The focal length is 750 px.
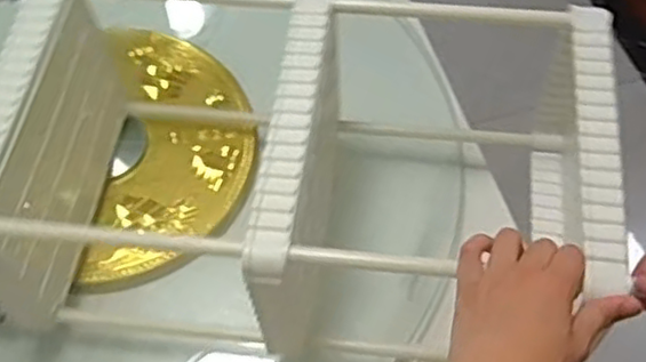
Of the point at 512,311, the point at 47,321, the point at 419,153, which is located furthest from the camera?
the point at 419,153

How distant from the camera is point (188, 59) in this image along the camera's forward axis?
0.910 m

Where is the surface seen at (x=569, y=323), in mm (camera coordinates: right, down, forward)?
(159, 92, 469)

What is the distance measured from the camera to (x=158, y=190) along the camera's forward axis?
814 millimetres

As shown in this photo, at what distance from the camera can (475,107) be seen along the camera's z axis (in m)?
1.656

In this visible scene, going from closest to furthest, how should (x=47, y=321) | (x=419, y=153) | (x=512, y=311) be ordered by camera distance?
(x=512, y=311)
(x=47, y=321)
(x=419, y=153)

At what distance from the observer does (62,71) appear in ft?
2.242

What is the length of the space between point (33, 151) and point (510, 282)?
0.405 m

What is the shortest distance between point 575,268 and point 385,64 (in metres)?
0.491

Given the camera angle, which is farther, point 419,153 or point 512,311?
point 419,153

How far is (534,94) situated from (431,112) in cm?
75.8

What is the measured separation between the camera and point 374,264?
521 mm

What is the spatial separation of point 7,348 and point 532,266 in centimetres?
53.5

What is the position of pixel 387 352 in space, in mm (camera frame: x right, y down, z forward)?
(59, 157, 674)

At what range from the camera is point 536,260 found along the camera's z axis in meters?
0.496

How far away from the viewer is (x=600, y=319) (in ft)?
1.581

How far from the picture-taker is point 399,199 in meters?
0.815

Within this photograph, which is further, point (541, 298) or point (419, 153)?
point (419, 153)

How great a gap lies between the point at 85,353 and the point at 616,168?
1.715 ft

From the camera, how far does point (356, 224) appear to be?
798mm

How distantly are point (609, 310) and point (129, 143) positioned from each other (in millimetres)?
581

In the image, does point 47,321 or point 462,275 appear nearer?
point 462,275

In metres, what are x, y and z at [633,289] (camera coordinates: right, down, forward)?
(0.212, 0.074, 0.499)
